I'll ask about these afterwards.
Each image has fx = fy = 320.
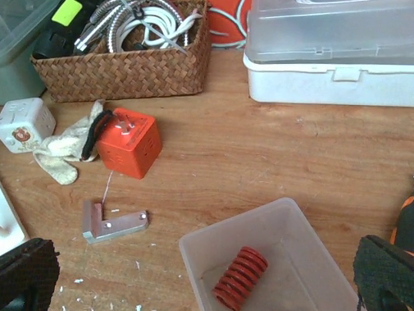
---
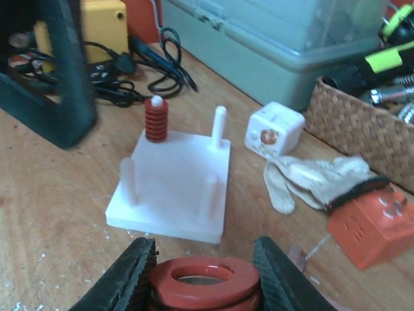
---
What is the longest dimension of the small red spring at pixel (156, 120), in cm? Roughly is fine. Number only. 6
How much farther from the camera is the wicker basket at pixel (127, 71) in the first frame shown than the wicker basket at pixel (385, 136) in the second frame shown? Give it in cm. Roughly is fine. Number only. 7
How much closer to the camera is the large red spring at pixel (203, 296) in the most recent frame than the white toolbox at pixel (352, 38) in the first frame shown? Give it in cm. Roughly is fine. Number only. 32
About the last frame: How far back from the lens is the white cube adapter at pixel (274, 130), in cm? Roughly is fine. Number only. 40
